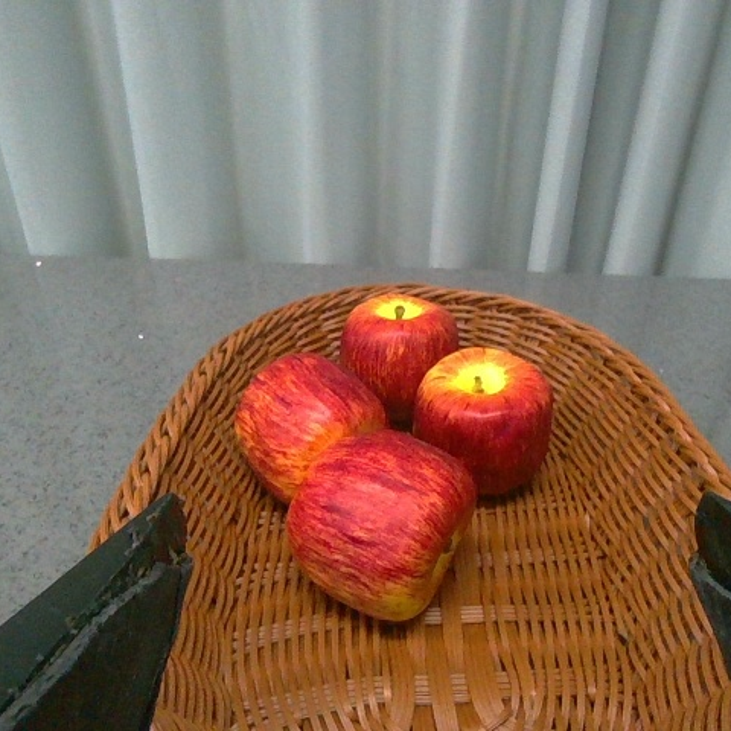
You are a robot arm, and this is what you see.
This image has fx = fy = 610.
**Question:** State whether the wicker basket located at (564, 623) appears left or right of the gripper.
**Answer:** right

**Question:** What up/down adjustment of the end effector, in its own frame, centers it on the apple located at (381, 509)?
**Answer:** 8.1 centimeters down

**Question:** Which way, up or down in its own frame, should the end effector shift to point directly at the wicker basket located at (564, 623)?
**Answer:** down

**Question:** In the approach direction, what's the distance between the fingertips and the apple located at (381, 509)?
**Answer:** 8.6 centimeters

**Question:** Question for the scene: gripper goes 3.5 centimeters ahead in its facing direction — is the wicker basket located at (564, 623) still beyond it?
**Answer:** yes

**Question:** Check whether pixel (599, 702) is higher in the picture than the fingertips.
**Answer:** no

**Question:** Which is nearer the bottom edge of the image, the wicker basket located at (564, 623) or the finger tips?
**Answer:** the wicker basket located at (564, 623)

